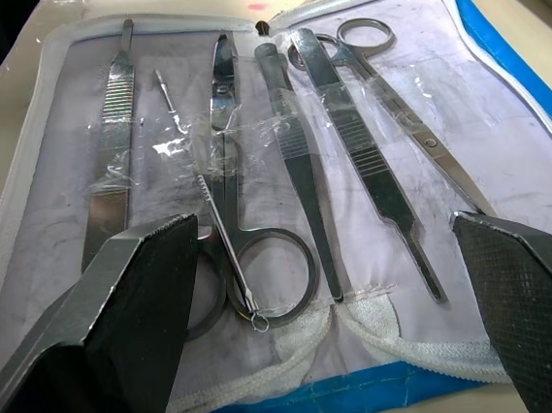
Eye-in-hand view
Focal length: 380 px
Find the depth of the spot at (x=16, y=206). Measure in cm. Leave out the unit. 11
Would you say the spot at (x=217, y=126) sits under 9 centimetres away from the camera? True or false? false
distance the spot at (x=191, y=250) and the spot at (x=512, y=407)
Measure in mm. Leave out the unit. 80
